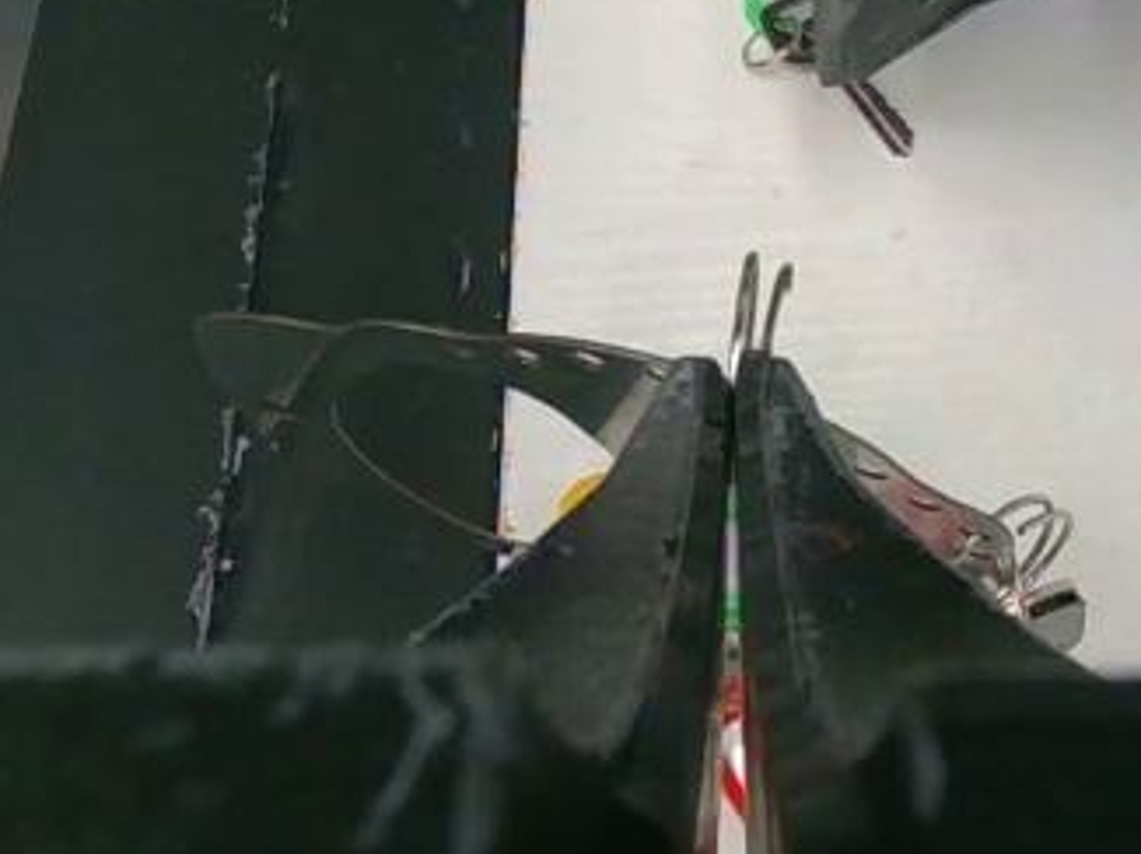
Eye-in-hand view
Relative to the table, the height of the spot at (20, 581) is 0.000 metres.
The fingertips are 0.186 metres off the table.
